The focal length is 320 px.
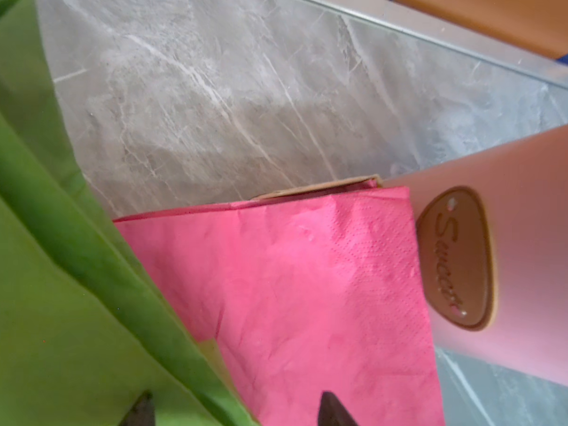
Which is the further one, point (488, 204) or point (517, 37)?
point (517, 37)

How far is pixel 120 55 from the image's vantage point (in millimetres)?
183

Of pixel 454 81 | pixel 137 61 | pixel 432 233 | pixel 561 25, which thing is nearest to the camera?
pixel 432 233

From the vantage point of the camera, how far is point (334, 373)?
0.522ft

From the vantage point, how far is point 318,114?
0.766 feet

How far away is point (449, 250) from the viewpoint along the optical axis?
14.7 centimetres

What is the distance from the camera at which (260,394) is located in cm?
14.7

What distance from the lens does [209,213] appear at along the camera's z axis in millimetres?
148

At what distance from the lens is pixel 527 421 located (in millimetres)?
279

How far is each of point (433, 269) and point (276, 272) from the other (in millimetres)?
71

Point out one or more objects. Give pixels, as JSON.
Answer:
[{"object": "green napkin", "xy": [3, 324]}]

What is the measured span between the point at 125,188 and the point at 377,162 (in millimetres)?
178

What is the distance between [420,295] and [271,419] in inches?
3.57

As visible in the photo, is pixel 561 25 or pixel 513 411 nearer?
pixel 513 411

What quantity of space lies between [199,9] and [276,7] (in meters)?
0.056

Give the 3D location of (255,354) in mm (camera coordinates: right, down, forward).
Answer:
(-15, 64, 149)

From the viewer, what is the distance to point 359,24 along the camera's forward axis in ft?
0.848

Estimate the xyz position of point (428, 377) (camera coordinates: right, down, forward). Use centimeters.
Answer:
(7.0, 7.7, 16.6)
